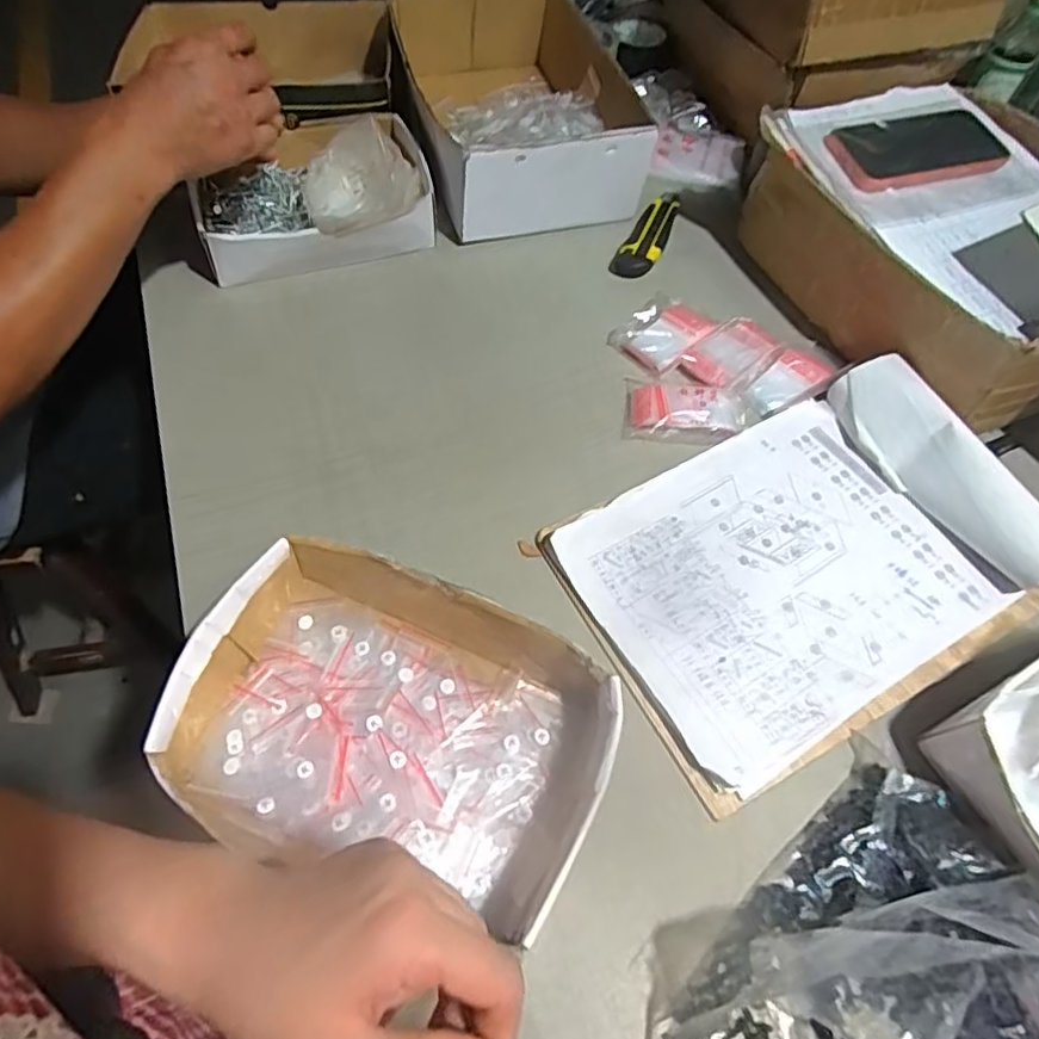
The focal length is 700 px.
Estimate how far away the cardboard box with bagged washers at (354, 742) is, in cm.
44.0
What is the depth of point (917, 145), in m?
0.63
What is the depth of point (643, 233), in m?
0.74
